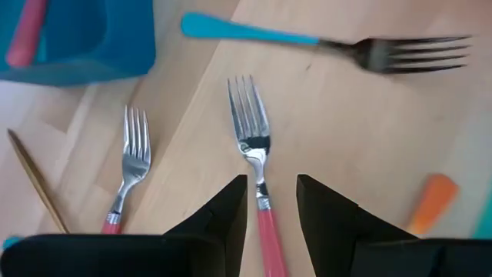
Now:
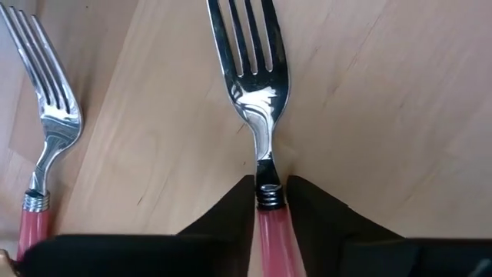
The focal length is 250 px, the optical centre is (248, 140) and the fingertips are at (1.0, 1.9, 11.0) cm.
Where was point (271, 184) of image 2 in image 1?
[263, 195]
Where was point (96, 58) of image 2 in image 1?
[164, 124]
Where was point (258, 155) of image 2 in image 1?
[257, 181]
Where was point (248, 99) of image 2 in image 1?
[252, 151]
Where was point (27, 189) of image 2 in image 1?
[109, 209]
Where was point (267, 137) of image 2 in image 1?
[261, 170]
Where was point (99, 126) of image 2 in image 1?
[159, 169]
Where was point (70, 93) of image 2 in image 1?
[147, 141]
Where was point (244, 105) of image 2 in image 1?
[247, 154]
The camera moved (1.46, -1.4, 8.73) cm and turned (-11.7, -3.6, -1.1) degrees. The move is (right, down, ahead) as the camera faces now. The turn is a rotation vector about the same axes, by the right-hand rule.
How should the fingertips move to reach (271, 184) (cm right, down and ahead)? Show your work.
In image 1: (263, 195)
Lens distortion: small
Corrected for the turn = (263, 195) rotated by (11.7, 3.6, 1.1) degrees = (278, 144)
Shift in y = 144 - 184 = -40 px
Pixels from centre = 144 - 140 = 4 px
Depth = (focal length * move down - pixels from centre * move ahead) / shift = (250 * (-1.4) - 4 * 8.73) / (-40) = (-350 - 34.92) / (-40) = -384.92 / (-40) = 9.6 cm
Right of the camera = (x - centre x) * depth / focal length = (271 - 248) * 9.6 / 250 = 0.9 cm
Down from the camera = (y - centre y) * depth / focal length = (184 - 140) * 9.6 / 250 = 1.7 cm
From the fingertips = (right, down, depth) - fingertips = (0.9, 1.7, 9.6) - (1.0, 1.9, 11.0) = (-0.1, -0.2, -1.4) cm
Between the fingers? yes
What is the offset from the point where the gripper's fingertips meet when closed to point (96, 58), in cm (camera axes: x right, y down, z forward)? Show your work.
In image 1: (164, 124)
Lens distortion: small
Corrected for the turn = (164, 124) rotated by (11.7, 3.6, 1.1) degrees = (179, 71)
Shift in x = 179 - 96 = 83 px
Pixels from centre = 179 - 248 = -69 px
Depth = (focal length * move right - pixels from centre * move ahead) / shift = (250 * 1.46 - (-69) * 8.73) / 83 = (365 - (-602.37)) / 83 = 967.37 / 83 = 11.7 cm
Right of the camera = (x - centre x) * depth / focal length = (96 - 248) * 11.7 / 250 = -7.1 cm
Down from the camera = (y - centre y) * depth / focal length = (58 - 140) * 11.7 / 250 = -3.8 cm
From the fingertips = (right, down, depth) - fingertips = (-7.1, -3.8, 11.7) - (1.0, 1.9, 11.0) = (-8.1, -5.7, 0.7) cm
Between the fingers? no
